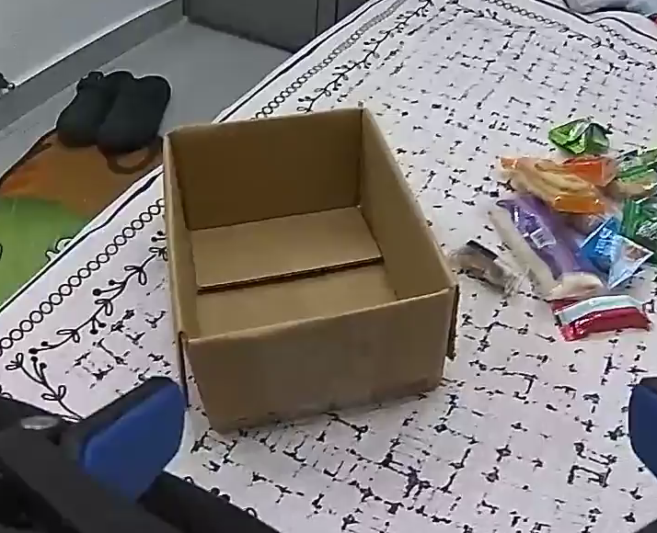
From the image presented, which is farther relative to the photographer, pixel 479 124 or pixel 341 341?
pixel 479 124

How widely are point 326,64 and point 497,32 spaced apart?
0.226 m

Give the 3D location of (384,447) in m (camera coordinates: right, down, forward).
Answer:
(0.032, 0.110, 0.402)

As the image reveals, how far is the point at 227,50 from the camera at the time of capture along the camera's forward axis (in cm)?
170.2

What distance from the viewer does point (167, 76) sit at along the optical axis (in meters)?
1.590

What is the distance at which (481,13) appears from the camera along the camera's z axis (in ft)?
2.681

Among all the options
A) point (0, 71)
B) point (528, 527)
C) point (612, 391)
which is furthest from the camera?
point (0, 71)

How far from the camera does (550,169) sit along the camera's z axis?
55.3 cm

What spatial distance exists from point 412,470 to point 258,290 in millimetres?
174

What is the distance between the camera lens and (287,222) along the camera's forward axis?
540mm

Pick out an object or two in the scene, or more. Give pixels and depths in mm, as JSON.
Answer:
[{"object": "patterned bedspread", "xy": [600, 435], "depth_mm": 391}, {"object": "open cardboard box", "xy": [305, 259], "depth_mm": 510}]

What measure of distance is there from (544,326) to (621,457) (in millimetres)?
118

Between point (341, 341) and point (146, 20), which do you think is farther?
point (146, 20)

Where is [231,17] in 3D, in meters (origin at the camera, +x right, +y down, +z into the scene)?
(-0.273, -0.665, 1.747)

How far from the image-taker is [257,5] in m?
1.680

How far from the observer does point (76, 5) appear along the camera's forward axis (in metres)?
1.481

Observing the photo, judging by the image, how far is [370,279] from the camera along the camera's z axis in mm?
498

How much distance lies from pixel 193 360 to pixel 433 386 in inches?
6.28
